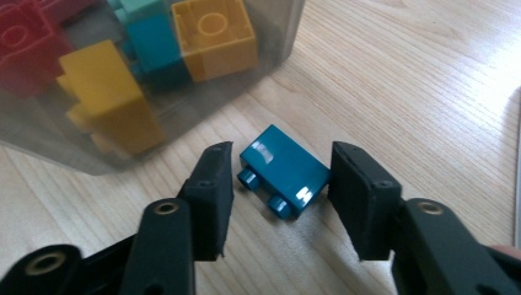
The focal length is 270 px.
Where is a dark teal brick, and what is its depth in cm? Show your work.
Position in the image: (283, 169)
Endpoints: (249, 143), (312, 200)
Span in pixels = sqrt((312 - 249)^2 + (200 - 143)^2) = 85 px
Physical span: about 2.8 cm
Depth = focal length * physical span / span in pixels = 270 * 2.8 / 85 = 8.9 cm
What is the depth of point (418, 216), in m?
0.06
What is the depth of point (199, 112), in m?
0.12
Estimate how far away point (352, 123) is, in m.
0.12
